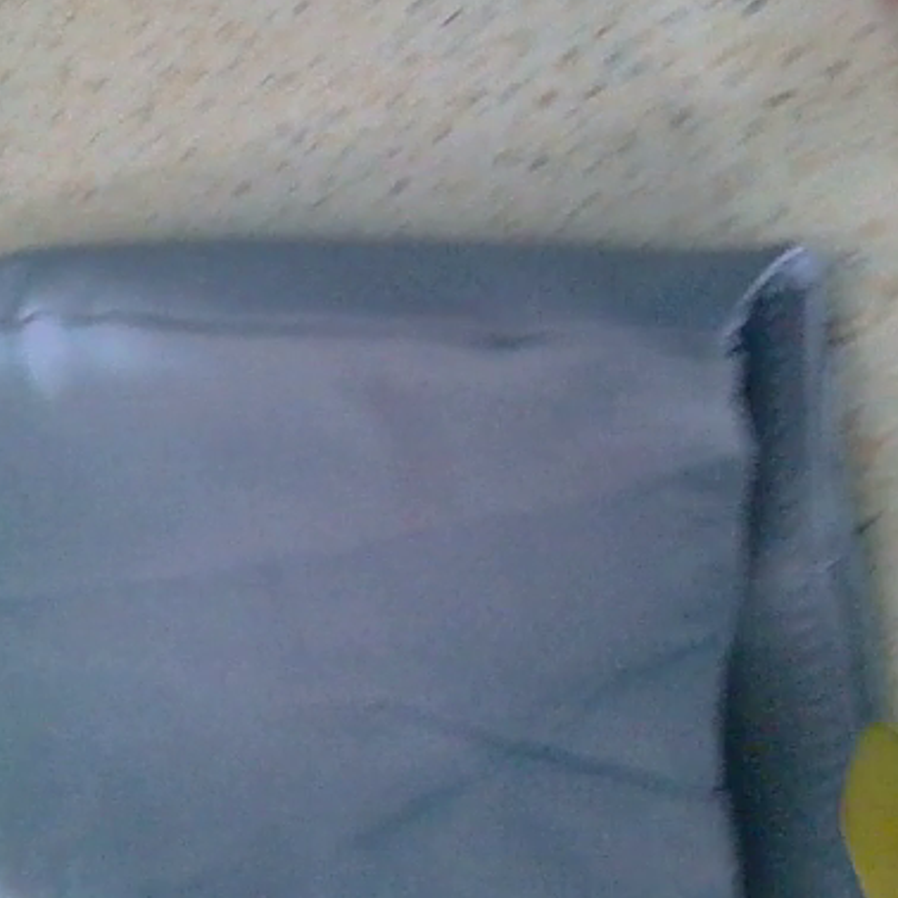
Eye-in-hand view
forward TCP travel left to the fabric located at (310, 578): 5.3 in
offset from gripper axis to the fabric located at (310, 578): 0.6 in to the left / 2.8 in down
